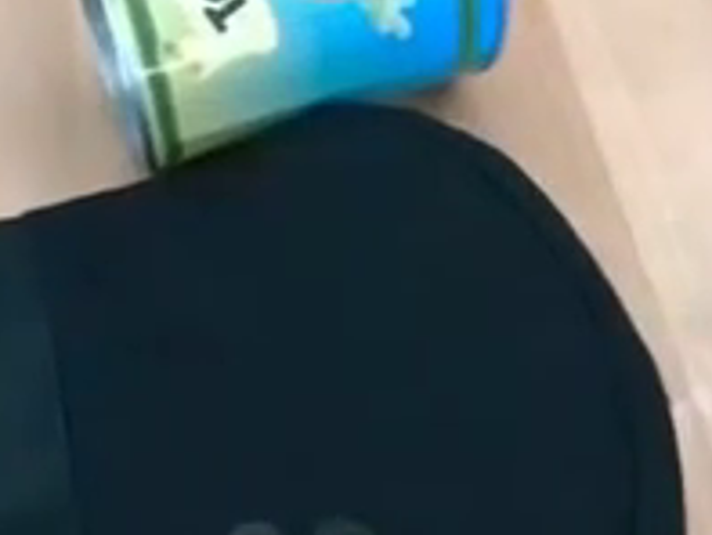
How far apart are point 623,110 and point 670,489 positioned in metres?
0.13

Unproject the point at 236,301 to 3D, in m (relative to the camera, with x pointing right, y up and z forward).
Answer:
(-0.029, -0.008, 0.282)

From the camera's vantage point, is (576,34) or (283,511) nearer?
(283,511)

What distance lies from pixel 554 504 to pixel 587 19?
0.553 ft

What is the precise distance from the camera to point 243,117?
294 millimetres

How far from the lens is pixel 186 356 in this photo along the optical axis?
0.905 ft

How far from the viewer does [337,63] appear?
0.972 ft

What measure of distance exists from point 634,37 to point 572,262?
0.11 meters

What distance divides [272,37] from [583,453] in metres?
0.12

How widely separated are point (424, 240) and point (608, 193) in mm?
66

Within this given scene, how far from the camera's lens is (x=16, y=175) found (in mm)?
326

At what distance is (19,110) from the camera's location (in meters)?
0.34

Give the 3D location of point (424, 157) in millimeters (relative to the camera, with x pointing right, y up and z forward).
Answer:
(15, 26, 295)

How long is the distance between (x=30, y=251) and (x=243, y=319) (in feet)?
0.19

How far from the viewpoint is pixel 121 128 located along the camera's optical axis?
1.020 feet

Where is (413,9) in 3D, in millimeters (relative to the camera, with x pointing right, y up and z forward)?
(13, 63, 298)

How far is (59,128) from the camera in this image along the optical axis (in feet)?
1.10

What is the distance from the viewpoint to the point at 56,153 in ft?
1.09

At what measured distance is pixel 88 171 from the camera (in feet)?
1.07

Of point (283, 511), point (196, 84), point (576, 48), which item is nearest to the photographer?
point (283, 511)

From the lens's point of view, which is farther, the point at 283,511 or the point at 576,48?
the point at 576,48

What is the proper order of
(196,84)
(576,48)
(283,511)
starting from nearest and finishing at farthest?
(283,511)
(196,84)
(576,48)
